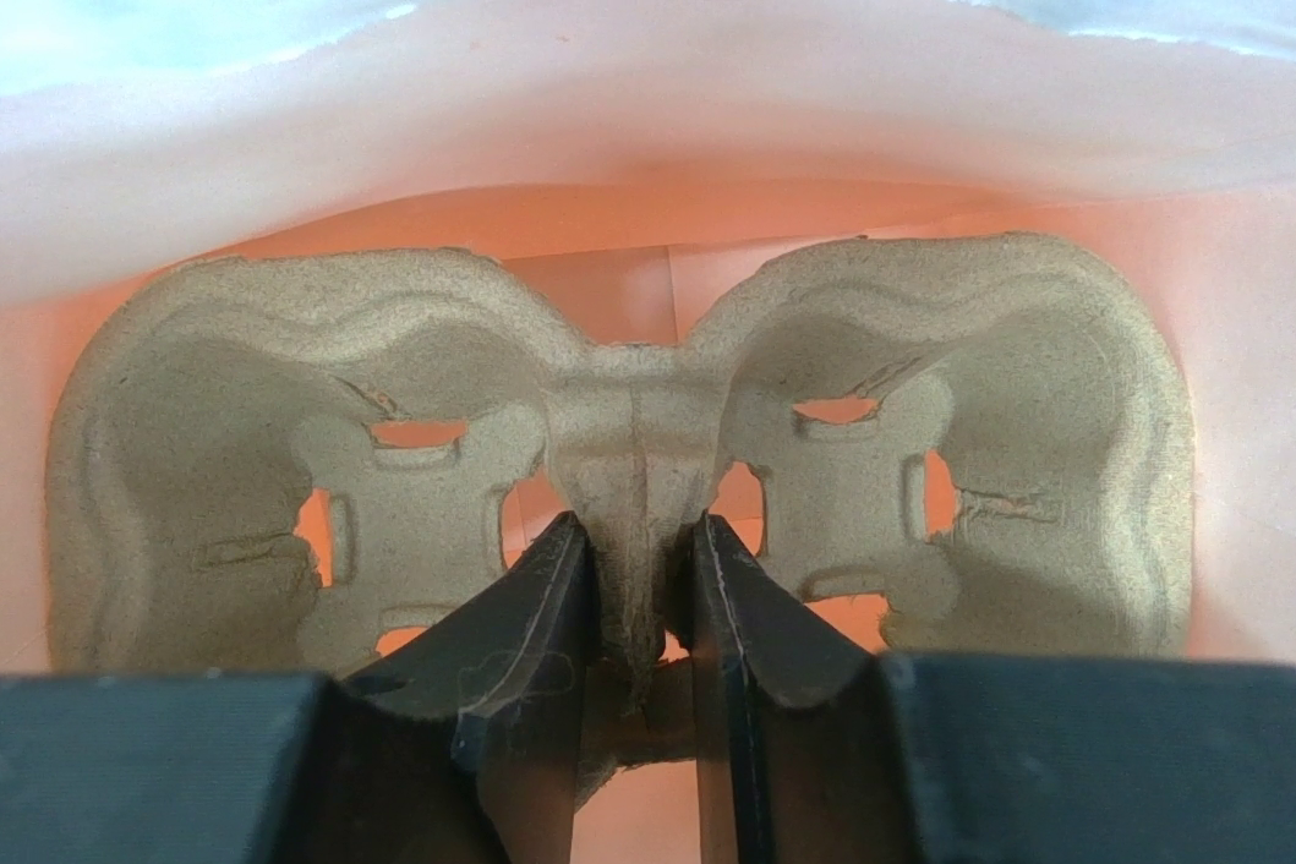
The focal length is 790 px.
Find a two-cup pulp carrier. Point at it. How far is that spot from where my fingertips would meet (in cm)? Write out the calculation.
Where the fingertips would meet: pixel (632, 528), depth: about 14.9 cm
Two-cup pulp carrier: pixel (231, 460), depth: about 15.1 cm
Forward = object depth - fingertip depth = 15.1 - 14.9 = 0.2 cm
Right of the fingertips: about -7.7 cm
Down from the fingertips: about -1.3 cm
Straight-line distance = sqrt(forward^2 + right^2 + down^2) = sqrt(0.2^2 + (-7.7)^2 + (-1.3)^2) = 7.8 cm
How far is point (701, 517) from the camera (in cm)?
13.2
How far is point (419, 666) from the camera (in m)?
0.077
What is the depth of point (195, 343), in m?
0.130
